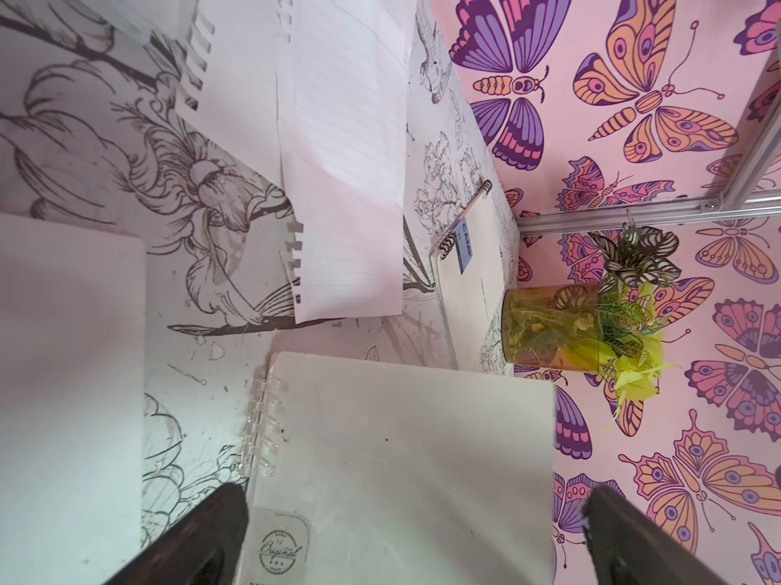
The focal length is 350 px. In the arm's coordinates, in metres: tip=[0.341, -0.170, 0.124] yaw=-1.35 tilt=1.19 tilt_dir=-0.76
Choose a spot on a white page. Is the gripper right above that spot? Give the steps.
White page: at (40, 302)
Where the gripper would land: (171, 447)
Gap right in the picture ≈ -0.043 m
Gap up in the picture ≈ 0.053 m
Picture right, in the arm's axes = (cos(yaw), sin(yaw)) = (cos(-1.35), sin(-1.35)) = (0.219, -0.976)
Picture up, in the arm's axes = (-sin(yaw), cos(yaw)) = (0.976, 0.219)
Move = gap right × picture right + gap up × picture up = -0.043 × (0.219, -0.976) + 0.053 × (0.976, 0.219) = (0.042, 0.054) m
Goal = tip + move = (0.341, -0.170) + (0.042, 0.054) = (0.383, -0.116) m
Distance to move = √(0.042² + 0.054²) = 0.068 m
Lined up (within 0.02 m)? 0.068 ≥ 0.02, so no
